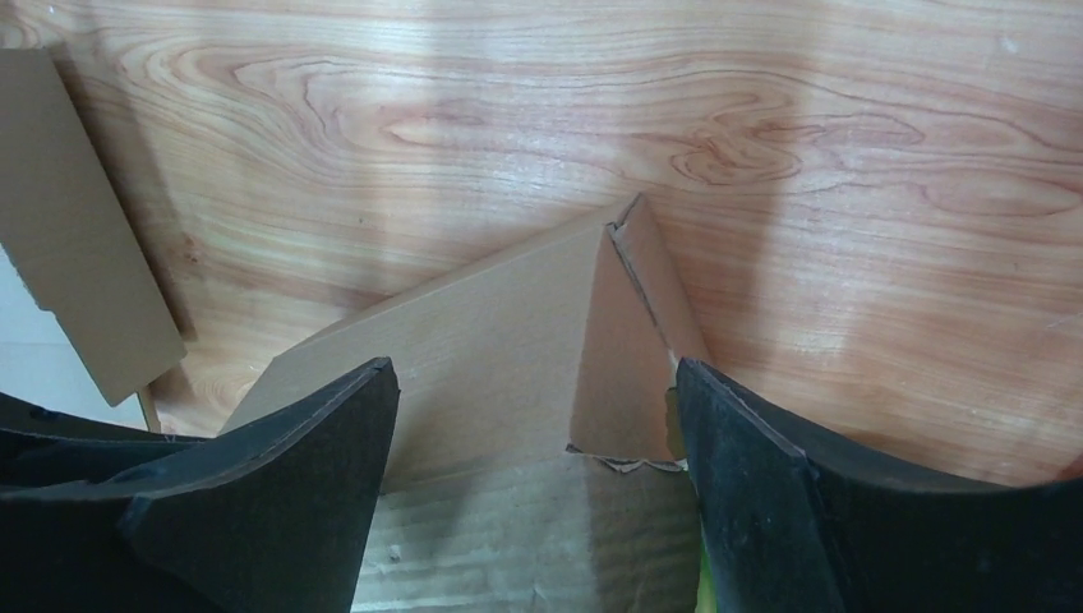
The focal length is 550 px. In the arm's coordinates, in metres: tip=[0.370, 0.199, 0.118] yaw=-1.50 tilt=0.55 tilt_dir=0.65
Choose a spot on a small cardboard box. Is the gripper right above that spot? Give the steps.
Small cardboard box: at (531, 520)
Where the gripper would land: (514, 369)
Error right in the image ≈ 0.019 m
Error up in the image ≈ -0.009 m
Image right, in the arm's axes = (cos(yaw), sin(yaw)) = (cos(-1.50), sin(-1.50)) = (0.071, -0.997)
Image up, in the arm's axes = (-sin(yaw), cos(yaw)) = (0.997, 0.071)
Move = error right × image right + error up × image up = 0.019 × (0.071, -0.997) + (-0.009) × (0.997, 0.071) = (-0.008, -0.020) m
Goal = tip + move = (0.370, 0.199) + (-0.008, -0.020) = (0.362, 0.179) m
Distance to move = √((-0.008)² + (-0.020)²) = 0.022 m
Lined up (within 0.02 m)? 0.022 ≥ 0.02, so no
